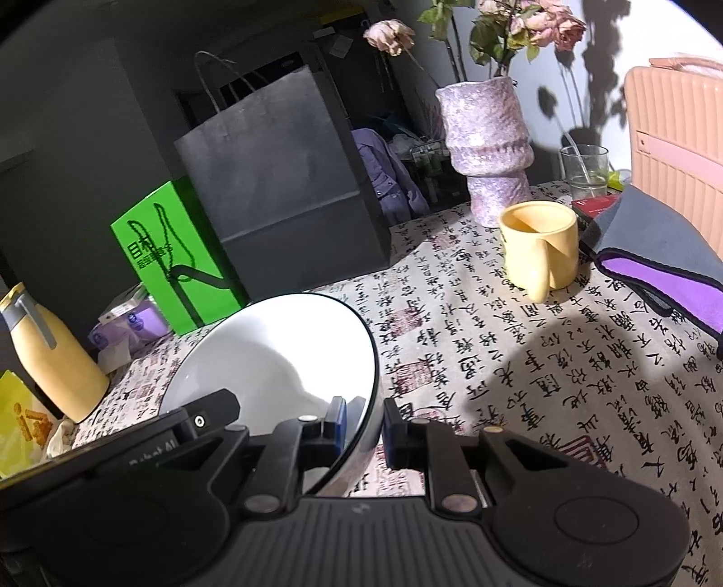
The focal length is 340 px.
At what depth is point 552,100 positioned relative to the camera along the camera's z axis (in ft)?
2.097

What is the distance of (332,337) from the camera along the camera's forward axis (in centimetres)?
15.9

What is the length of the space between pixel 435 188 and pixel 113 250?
277.6 centimetres

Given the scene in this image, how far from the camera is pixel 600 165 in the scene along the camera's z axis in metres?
0.388

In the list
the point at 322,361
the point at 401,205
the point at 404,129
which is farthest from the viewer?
the point at 404,129

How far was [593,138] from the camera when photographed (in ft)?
1.849

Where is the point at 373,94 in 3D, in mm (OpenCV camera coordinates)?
(93, -2057, 2470)

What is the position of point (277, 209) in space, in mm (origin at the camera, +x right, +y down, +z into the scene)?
(-130, -178, 482)

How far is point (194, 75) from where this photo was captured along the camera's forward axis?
2822 millimetres

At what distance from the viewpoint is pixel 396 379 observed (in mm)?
333

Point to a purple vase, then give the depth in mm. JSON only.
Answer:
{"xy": [488, 140], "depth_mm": 413}

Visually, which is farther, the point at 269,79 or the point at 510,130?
the point at 269,79

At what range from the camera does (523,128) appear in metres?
0.405

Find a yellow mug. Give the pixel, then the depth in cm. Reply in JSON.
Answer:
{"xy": [538, 244], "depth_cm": 30.5}

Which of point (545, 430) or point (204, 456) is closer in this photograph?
point (204, 456)

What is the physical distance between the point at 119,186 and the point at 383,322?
2.996 m

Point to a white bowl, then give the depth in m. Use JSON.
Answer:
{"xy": [280, 352], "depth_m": 0.177}

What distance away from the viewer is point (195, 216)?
0.510 metres

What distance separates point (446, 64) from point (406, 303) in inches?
60.75

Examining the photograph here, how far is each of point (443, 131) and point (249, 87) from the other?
2941mm
